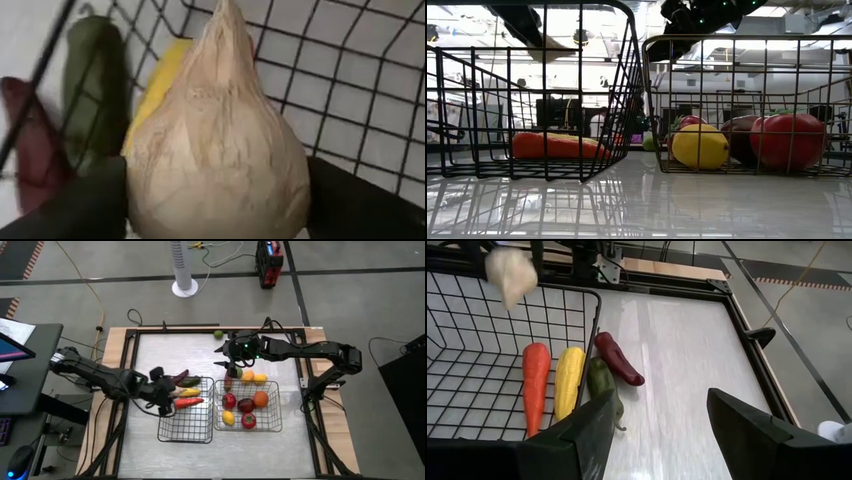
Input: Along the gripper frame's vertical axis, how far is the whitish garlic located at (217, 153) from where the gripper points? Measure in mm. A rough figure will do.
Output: up by 17 mm
